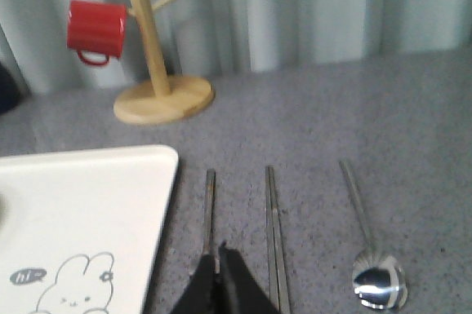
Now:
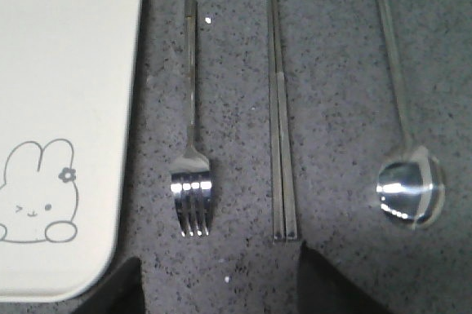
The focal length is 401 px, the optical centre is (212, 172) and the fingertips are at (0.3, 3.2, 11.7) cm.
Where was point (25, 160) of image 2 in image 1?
[75, 267]
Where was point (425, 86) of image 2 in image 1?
[384, 218]
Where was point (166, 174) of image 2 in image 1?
[185, 275]
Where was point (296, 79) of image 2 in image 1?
[287, 214]
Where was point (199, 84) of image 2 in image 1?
[214, 218]
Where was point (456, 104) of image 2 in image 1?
[409, 229]
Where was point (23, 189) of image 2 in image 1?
[69, 287]
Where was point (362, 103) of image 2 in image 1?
[337, 228]
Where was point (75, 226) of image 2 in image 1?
[107, 312]
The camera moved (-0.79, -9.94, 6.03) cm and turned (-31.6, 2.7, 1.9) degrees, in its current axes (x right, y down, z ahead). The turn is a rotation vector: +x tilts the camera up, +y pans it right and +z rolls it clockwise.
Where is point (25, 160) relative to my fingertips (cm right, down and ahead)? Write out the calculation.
In image 1: (75, 267)
Lens distortion: small
Without the rotation = (75, 267) rotated by (31.6, -2.7, -1.9) degrees = (49, 44)
Parallax in y = 44 - 160 = -116 px
Pixels from centre = 44 - 172 = -128 px
Depth = (focal length * move down - pixels from centre * move ahead) / parallax = (401 * (-9.94) - (-128) * 6.03) / (-116) = (-3985.94 - (-771.84)) / (-116) = -3214.1 / (-116) = 27.7 cm
Right of the camera = (x - centre x) * depth / focal length = (25 - 212) * 27.7 / 401 = -12.9 cm
Down from the camera = (y - centre y) * depth / focal length = (160 - 172) * 27.7 / 401 = -0.8 cm
From the fingertips = (right, down, depth) - fingertips = (-12.9, -0.8, 27.7) - (0.3, 3.2, 11.7) = (-13.2, -4.0, 16.0) cm
Would closing now pinch that exact spot? no
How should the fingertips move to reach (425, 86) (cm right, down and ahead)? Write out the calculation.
In image 1: (384, 218)
Lens distortion: small
Without the rotation = (384, 218) rotated by (31.6, -2.7, -1.9) degrees = (375, -20)
Parallax in y = -20 - 86 = -106 px
Pixels from centre = -20 - 172 = -192 px
Depth = (focal length * move down - pixels from centre * move ahead) / parallax = (401 * (-9.94) - (-192) * 6.03) / (-106) = (-3985.94 - (-1157.76)) / (-106) = -2828.18 / (-106) = 26.7 cm
Right of the camera: about 14.0 cm
Down from the camera: about -5.7 cm
From the fingertips = (right, down, depth) - fingertips = (14.0, -5.7, 26.7) - (0.3, 3.2, 11.7) = (13.7, -8.9, 15.0) cm
Would closing now pinch that exact spot? no
